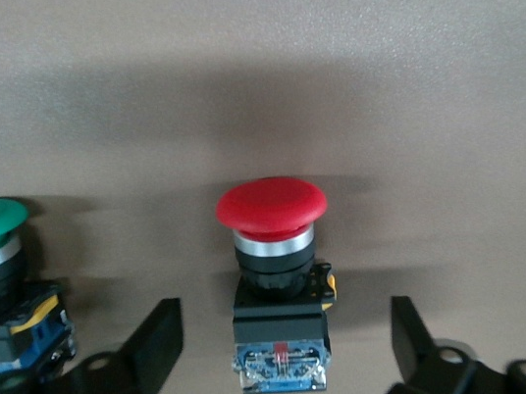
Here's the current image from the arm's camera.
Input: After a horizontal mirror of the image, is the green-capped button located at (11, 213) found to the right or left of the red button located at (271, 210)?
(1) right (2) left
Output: 1
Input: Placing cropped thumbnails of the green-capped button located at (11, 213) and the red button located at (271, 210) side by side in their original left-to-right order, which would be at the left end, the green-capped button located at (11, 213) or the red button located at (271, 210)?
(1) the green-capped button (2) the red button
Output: 1
